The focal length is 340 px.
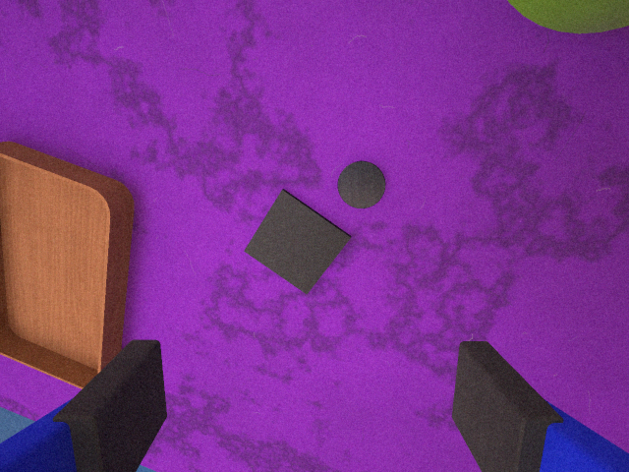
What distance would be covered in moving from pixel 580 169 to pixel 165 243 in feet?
0.76

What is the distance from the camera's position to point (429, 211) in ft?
0.59

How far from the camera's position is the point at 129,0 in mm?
175

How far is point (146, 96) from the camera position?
0.19 metres

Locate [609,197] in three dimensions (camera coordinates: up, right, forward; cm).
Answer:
(1.8, 13.9, 16.1)

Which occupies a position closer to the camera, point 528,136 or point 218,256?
point 528,136

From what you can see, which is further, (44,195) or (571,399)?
(44,195)

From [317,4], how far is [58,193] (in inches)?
7.71

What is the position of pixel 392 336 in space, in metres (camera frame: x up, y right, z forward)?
(-0.062, 0.048, 0.211)

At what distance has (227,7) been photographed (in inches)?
6.57

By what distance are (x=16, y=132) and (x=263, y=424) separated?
0.855 feet

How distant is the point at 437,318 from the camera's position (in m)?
0.20

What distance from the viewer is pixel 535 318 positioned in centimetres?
18.9

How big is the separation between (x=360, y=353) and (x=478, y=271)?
0.291ft

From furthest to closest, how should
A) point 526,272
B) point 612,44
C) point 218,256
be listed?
point 218,256, point 526,272, point 612,44

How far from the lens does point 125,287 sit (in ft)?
0.79

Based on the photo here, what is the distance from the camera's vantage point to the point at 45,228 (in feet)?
0.77
